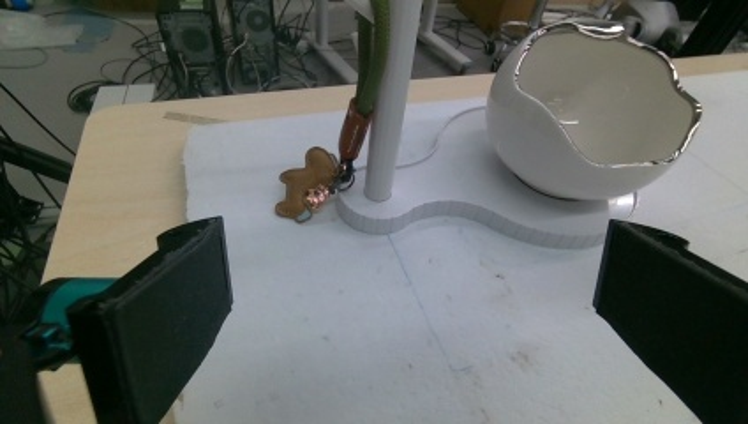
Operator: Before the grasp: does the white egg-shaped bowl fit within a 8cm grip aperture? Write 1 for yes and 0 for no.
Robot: 0
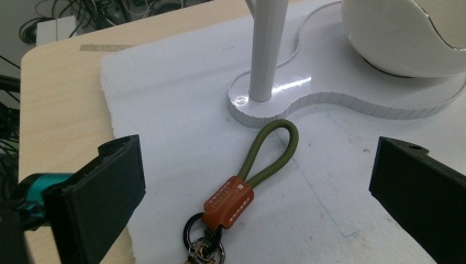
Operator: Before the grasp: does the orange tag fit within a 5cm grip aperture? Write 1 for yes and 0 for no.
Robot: 1
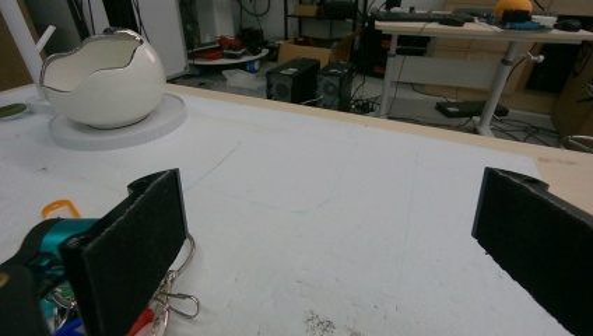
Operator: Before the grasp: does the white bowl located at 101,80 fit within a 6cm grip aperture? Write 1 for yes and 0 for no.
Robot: 0
